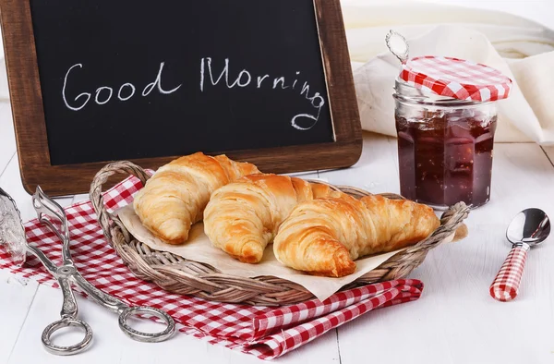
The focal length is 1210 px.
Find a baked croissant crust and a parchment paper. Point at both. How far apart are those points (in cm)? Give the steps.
Baked croissant crust: at (349, 232), depth ~ 81.0 cm
Parchment paper: at (240, 268), depth ~ 81.3 cm
Difference across the image ~ 7.7 cm
Depth difference = 81.3 - 81.0 = 0.3 cm
Total distance = sqrt(difference across the image**2 + depth difference**2) = sqrt(7.7**2 + 0.3**2) = 7.7 cm
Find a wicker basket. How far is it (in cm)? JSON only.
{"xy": [234, 285], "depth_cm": 79.0}
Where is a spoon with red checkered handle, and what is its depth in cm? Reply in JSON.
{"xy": [517, 257], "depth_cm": 85.3}
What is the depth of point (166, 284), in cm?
81.5
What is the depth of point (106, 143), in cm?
102.9
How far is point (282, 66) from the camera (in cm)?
106.6
